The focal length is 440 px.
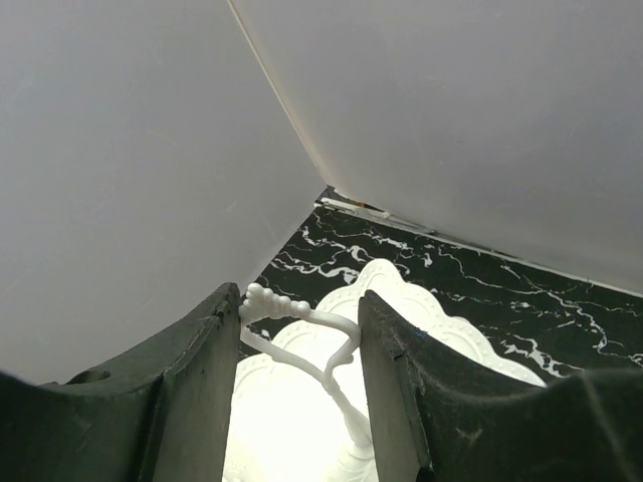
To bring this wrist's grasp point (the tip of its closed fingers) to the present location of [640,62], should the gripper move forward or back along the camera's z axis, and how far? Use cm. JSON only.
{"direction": "forward", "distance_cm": 15.9}

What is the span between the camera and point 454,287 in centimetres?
53.7

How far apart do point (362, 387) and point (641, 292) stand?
397mm

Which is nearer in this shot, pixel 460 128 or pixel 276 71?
pixel 460 128

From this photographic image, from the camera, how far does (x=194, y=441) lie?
0.273 ft

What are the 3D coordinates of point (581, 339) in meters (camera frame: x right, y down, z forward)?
(0.263, 0.100, 0.445)

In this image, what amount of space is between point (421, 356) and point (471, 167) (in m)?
0.452

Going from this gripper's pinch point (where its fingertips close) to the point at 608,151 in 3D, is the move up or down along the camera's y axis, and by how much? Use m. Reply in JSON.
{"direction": "up", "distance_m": 0.096}

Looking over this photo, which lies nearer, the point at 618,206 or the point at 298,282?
the point at 618,206

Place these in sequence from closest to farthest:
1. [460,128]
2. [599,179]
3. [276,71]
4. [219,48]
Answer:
[599,179] → [460,128] → [219,48] → [276,71]

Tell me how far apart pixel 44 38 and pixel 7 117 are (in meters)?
0.088

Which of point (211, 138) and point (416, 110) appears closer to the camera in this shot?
point (416, 110)

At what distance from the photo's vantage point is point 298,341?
9.40 inches

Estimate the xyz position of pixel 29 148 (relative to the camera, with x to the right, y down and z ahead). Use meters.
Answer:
(-0.304, -0.097, 0.438)

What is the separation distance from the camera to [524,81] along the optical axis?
373 millimetres

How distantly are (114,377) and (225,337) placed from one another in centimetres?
4.2

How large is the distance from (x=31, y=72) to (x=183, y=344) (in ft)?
1.518

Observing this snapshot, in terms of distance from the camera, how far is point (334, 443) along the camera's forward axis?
0.204 metres

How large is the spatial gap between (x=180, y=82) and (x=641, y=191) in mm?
502

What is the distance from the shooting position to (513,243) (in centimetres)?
55.6

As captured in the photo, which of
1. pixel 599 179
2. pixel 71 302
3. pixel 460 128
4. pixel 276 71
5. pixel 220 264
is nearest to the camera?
pixel 599 179

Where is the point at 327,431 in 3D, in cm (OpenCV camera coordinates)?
(0.3, 9.1, 20.7)

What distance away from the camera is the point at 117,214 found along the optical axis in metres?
0.517

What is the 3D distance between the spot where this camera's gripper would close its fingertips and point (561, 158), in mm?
363

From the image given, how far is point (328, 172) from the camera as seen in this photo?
0.734 meters

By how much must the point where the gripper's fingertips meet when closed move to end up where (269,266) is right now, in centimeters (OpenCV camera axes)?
(-7.4, 2.1, 53.2)

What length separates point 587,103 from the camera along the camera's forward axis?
35.4 cm
